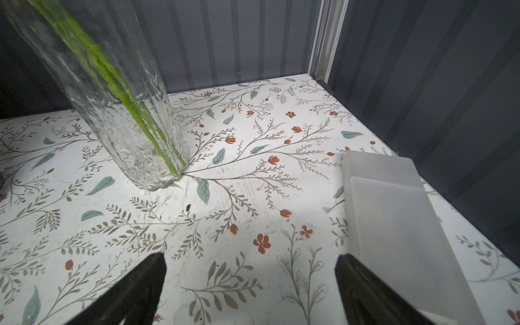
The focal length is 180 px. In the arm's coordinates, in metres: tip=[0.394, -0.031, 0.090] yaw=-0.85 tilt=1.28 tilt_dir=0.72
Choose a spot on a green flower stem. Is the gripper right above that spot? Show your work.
Green flower stem: pixel (67, 27)
Where the gripper would land: (254, 299)
Offset right in the image ≈ -0.114 m
Offset up in the image ≈ 0.099 m
Image right, in the arm's axes = (cos(yaw), sin(yaw)) = (cos(-0.85), sin(-0.85)) = (0.660, -0.751)
Image up, in the arm's axes = (-sin(yaw), cos(yaw)) = (0.751, 0.660)
Move = offset right · image right + offset up · image up = -0.114 · (0.660, -0.751) + 0.099 · (0.751, 0.660) = (-0.001, 0.151) m
Target = tip + move = (0.394, -0.031) + (-0.001, 0.151) = (0.393, 0.120) m
Length of the move = √((-0.001)² + 0.151²) = 0.151 m
Lined up (within 0.02 m)? 0.151 ≥ 0.02, so no
